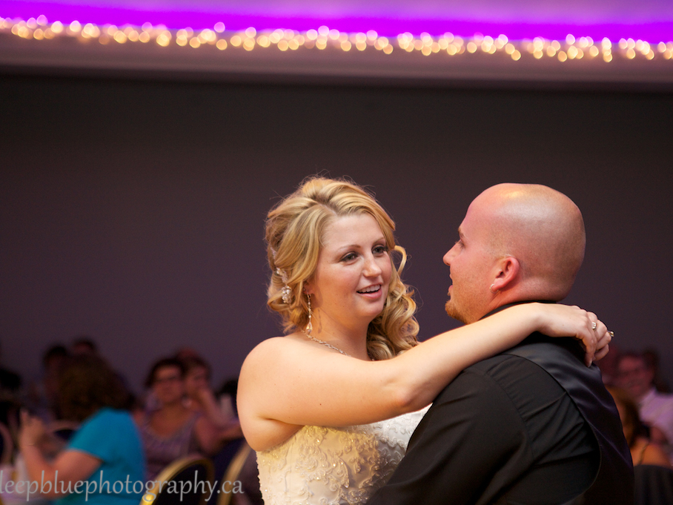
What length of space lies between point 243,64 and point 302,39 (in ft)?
1.87

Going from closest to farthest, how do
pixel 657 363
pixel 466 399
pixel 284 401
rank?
pixel 466 399, pixel 284 401, pixel 657 363

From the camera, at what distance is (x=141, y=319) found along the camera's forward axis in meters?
6.56

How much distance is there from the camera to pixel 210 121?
6.59m

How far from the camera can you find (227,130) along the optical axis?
260 inches

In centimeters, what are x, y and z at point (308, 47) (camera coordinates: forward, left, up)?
(530, 22, 160)

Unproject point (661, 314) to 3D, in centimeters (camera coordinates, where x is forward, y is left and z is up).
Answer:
(670, -325, -62)

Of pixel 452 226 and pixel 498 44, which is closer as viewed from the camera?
pixel 498 44

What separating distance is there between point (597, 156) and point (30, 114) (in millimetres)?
5552

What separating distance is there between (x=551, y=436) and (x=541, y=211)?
0.47 metres

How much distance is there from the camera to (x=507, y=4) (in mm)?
5131

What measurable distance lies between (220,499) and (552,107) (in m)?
5.14

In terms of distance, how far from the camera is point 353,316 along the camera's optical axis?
195 cm

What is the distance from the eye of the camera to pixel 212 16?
17.4 ft

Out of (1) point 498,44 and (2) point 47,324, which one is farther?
(2) point 47,324

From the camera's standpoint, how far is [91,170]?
6.57m

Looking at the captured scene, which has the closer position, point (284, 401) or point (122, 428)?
point (284, 401)

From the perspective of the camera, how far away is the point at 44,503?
3.25m

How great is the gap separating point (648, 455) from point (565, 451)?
2506 mm

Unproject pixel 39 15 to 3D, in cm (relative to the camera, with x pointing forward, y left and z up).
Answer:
(525, 228, 181)

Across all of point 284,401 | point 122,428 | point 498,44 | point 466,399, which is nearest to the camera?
point 466,399

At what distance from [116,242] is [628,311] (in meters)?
5.09

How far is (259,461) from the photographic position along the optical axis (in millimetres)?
1974
